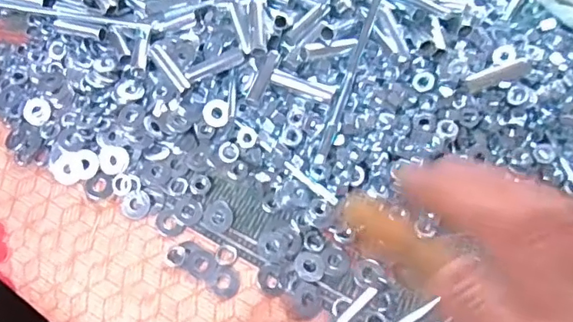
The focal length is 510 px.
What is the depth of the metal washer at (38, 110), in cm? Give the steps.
Opposite edges: (22, 112), (51, 112)
Real size ≈ 2.1 cm
Size in the image = 51 - 22 = 29 px
Distance from the camera = focal length × real size / size in the image = 510 × 2.1 / 29 = 36.9 cm
